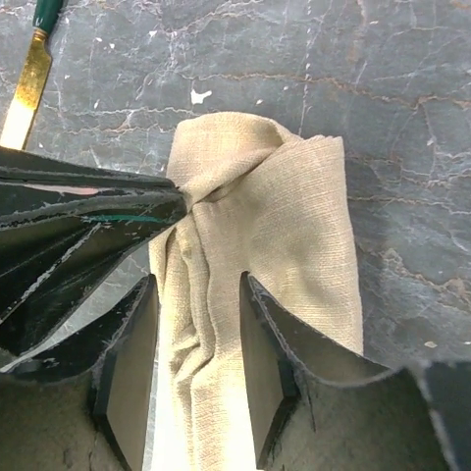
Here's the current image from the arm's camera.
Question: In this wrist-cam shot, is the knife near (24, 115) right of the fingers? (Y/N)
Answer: N

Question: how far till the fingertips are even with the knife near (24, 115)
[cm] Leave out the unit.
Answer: 13.7

